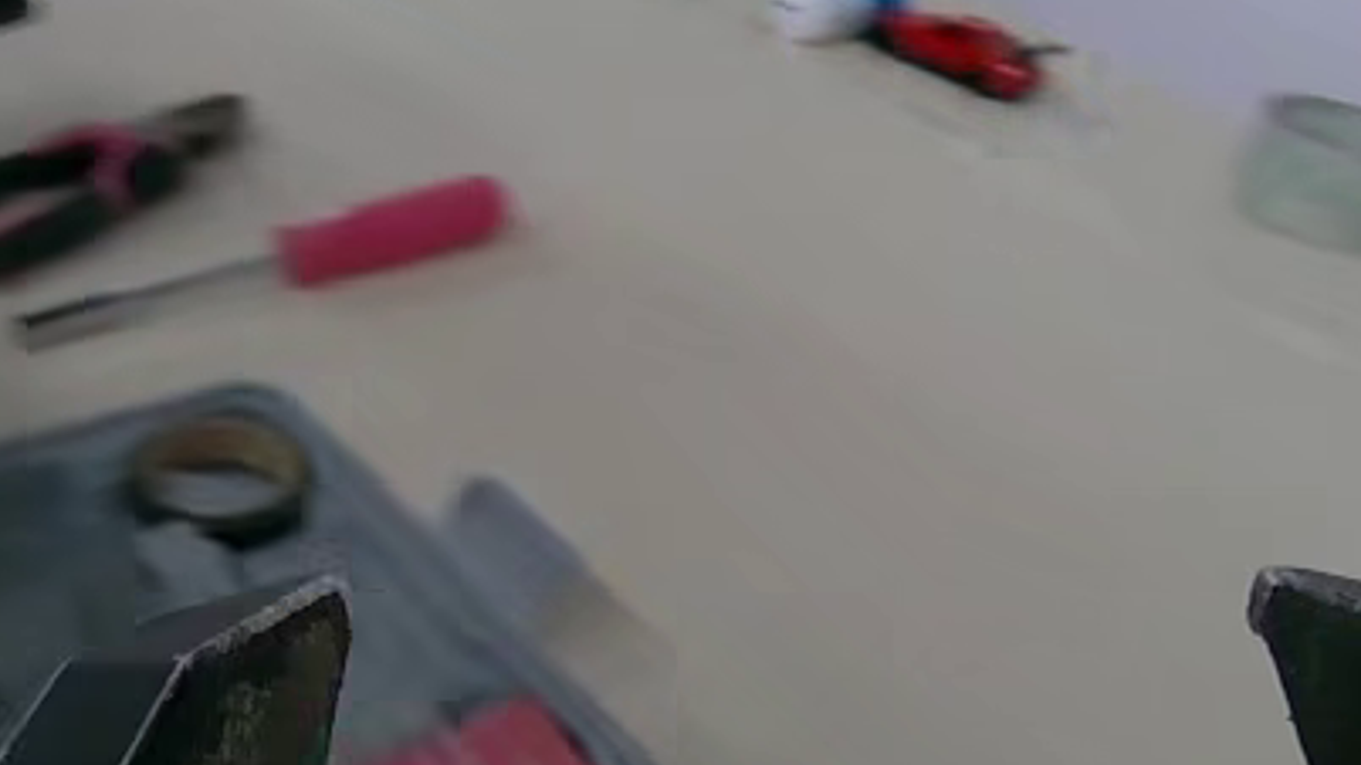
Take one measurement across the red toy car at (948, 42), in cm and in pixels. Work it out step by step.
Physical size ≈ 8.4 cm
Edge pixels: (891, 17), (1040, 82)
Size in pixels = √((1040 − 891)² + (82 − 17)²) = 163 px
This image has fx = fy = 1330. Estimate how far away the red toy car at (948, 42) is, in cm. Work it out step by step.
Depth = focal length × physical size ÷ size in pixels = 1330 × 8.4 ÷ 163 = 68.5 cm
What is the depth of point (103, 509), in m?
0.313
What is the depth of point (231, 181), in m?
0.476
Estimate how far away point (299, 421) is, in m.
0.352
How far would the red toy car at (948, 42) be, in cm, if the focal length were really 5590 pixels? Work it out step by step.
Depth = focal length × physical size ÷ size in pixels = 5590 × 8.4 ÷ 163 = 288.1 cm
